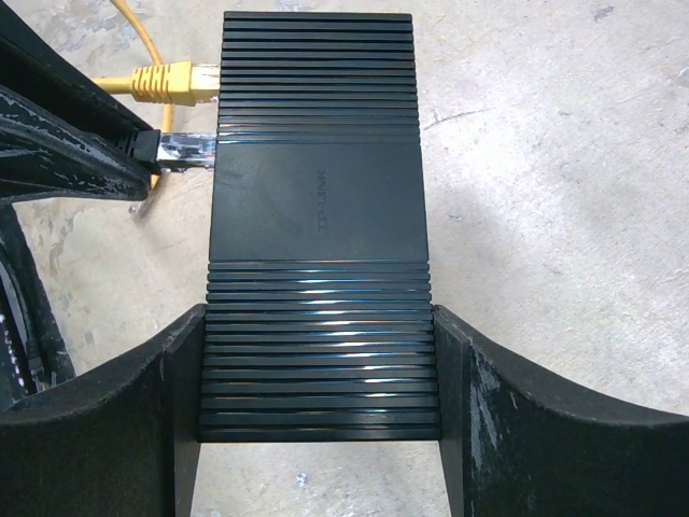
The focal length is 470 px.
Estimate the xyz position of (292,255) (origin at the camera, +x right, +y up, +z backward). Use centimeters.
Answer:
(-1.5, 0.1, -13.7)

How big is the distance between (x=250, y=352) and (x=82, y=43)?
1.208 feet

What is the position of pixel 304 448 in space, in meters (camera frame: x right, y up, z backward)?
(-0.021, -0.096, -0.233)

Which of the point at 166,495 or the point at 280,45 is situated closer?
the point at 166,495

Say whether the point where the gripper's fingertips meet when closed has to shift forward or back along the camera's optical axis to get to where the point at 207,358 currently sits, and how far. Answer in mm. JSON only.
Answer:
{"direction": "back", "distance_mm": 20}

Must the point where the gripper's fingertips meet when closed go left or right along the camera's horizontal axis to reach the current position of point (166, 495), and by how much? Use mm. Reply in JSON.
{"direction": "left", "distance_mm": 33}

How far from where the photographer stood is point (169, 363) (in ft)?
0.36

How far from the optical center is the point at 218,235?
13.8cm

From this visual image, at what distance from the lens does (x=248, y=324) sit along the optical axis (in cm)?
13.1

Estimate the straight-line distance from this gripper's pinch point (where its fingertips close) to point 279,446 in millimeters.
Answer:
115

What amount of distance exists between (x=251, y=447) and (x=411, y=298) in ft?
0.50

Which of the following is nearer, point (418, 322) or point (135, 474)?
point (135, 474)

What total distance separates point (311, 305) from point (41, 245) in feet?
0.93

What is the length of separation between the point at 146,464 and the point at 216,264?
0.06 metres

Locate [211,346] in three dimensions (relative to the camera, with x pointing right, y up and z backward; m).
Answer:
(-0.037, -0.024, -0.128)

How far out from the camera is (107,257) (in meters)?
0.30

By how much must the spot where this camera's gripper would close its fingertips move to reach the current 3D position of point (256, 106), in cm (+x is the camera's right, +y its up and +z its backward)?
(-2.1, 7.7, -0.3)

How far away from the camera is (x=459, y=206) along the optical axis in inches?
9.71

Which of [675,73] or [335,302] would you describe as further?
[675,73]

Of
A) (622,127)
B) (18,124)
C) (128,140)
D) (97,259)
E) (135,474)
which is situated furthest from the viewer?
(97,259)

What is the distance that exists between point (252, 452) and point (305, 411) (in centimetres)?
13.4

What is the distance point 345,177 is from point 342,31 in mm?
54

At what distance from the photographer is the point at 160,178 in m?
0.31

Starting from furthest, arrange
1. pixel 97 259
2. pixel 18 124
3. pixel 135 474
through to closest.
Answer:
pixel 97 259, pixel 18 124, pixel 135 474

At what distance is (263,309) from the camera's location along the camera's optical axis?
13.2 centimetres

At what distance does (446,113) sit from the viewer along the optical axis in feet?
0.87

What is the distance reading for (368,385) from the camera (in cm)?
12.8
